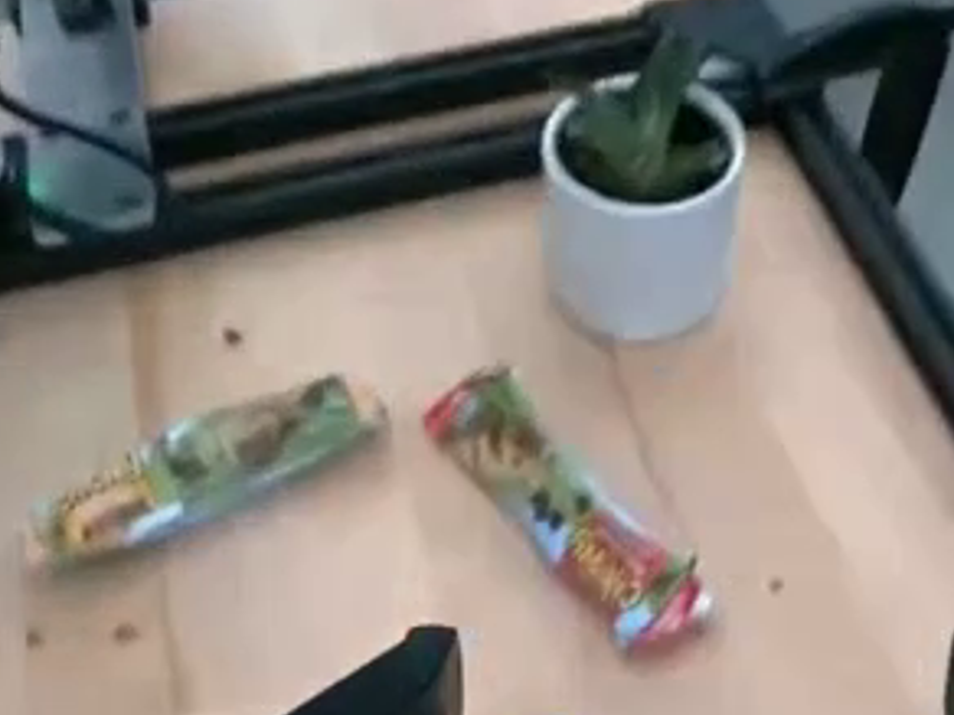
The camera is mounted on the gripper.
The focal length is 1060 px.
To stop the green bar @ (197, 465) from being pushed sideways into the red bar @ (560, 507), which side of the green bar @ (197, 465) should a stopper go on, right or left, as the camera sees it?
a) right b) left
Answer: a
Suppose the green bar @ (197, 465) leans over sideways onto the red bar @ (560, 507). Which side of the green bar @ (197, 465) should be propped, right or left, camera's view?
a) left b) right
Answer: b
